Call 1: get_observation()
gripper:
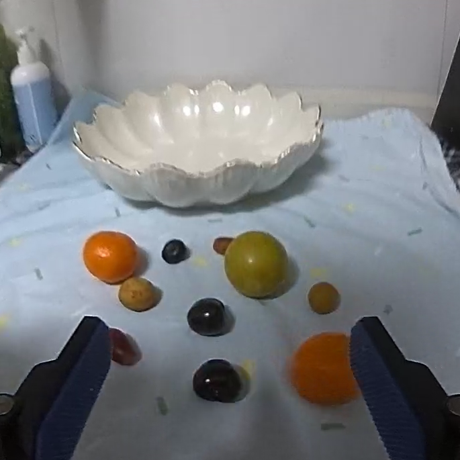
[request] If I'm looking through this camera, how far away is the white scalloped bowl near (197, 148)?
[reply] 54.0 centimetres
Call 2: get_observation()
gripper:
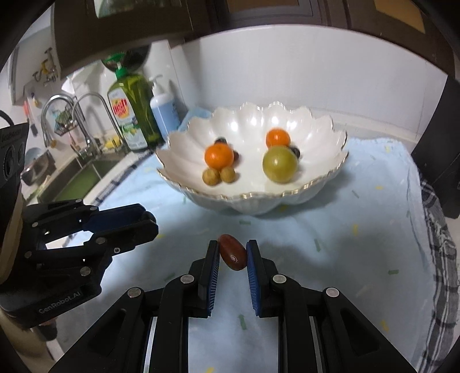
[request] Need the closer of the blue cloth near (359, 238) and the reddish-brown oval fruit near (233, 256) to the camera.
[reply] the reddish-brown oval fruit
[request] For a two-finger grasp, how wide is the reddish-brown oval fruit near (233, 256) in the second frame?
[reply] 1.7 centimetres
